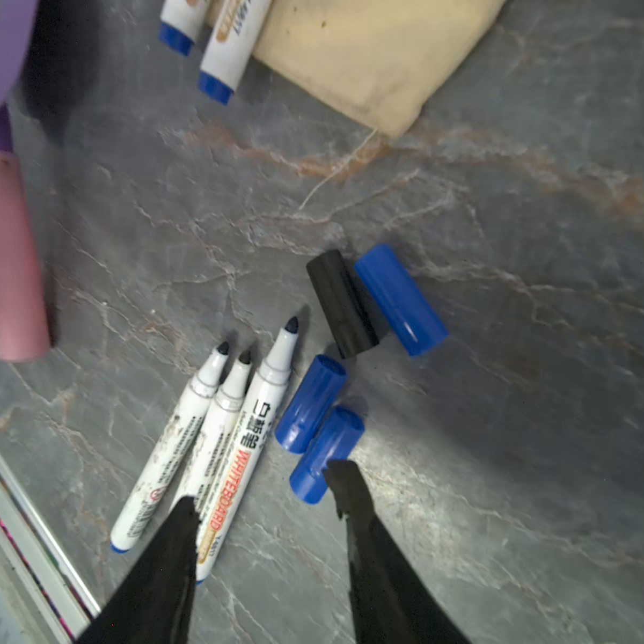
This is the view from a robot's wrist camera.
far object the blue cap located at x=416, y=325 vs the white pen located at x=191, y=408 = the white pen
width of the blue cap located at x=416, y=325 = 1.3 cm
